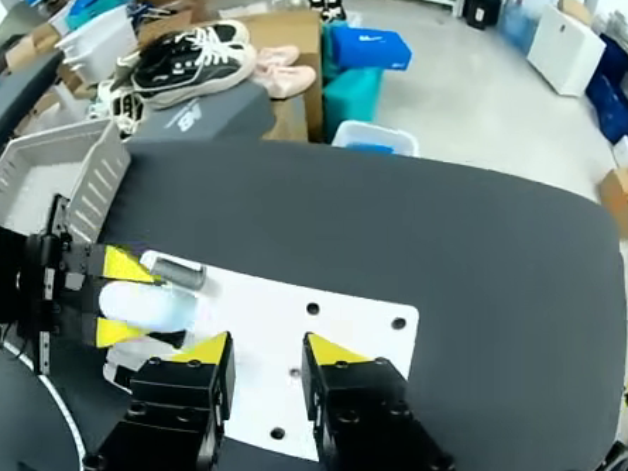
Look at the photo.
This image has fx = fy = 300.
camera depth of the point at (479, 308) (cm) = 26.9
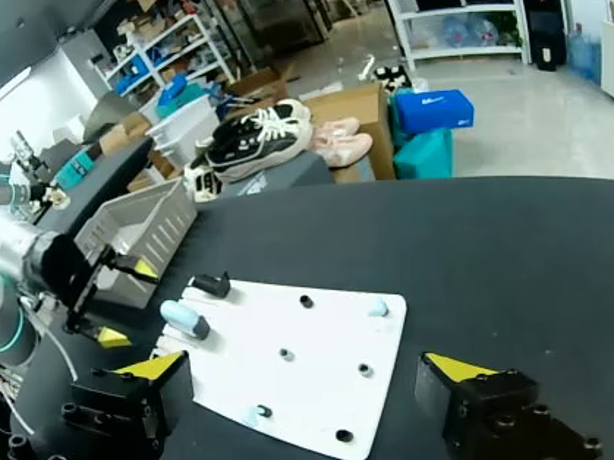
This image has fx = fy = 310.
camera depth of the point at (548, 265) (cm) = 23.7
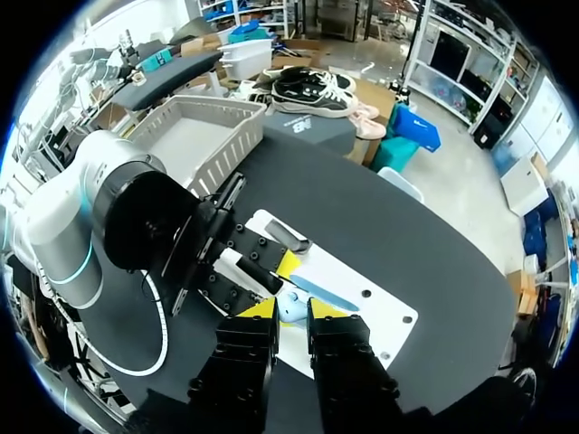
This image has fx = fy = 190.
camera depth of the point at (194, 260) (cm) = 13.1
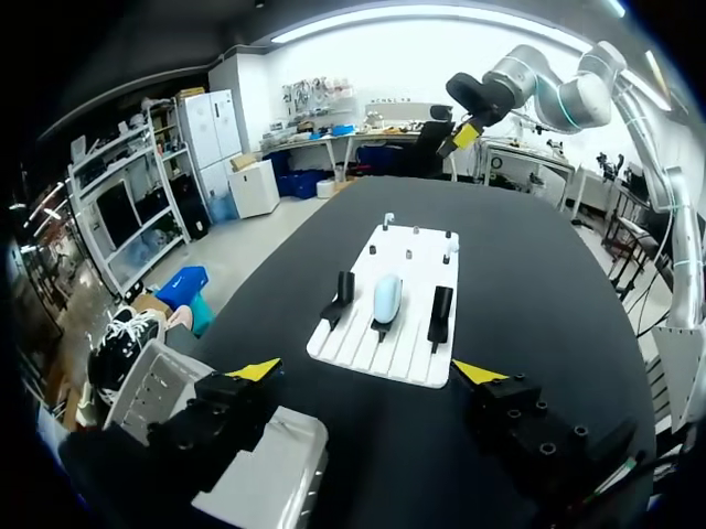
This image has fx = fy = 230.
camera depth of the point at (221, 336) (cm) = 28.1
